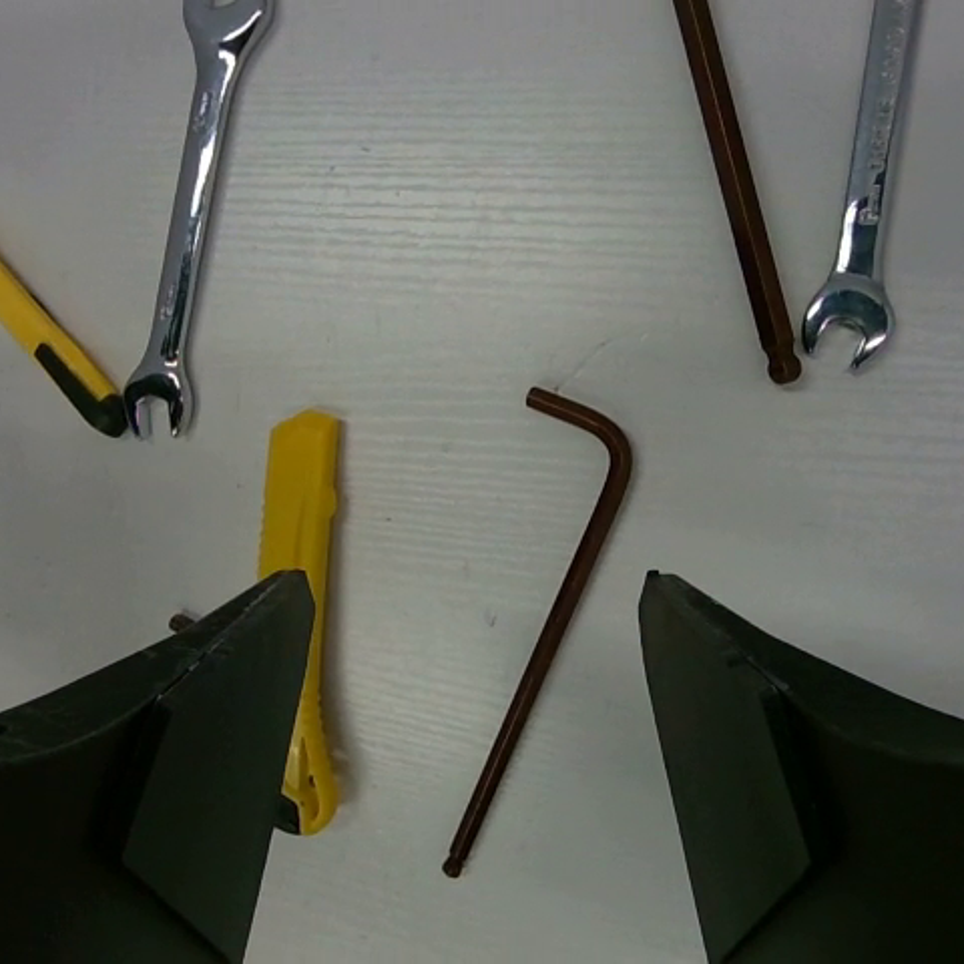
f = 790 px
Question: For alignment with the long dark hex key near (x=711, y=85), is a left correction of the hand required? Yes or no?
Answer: no

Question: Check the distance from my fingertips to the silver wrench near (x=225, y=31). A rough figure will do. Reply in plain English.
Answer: Something like 8 inches.

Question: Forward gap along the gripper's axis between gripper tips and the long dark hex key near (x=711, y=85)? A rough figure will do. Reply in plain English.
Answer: 5 inches in the pointing direction.

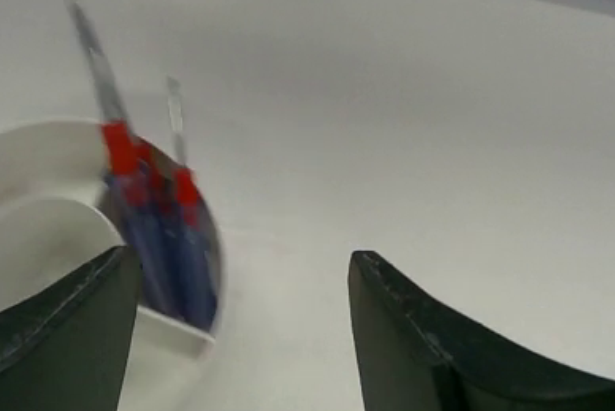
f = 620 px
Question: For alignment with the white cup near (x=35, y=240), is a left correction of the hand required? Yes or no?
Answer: yes

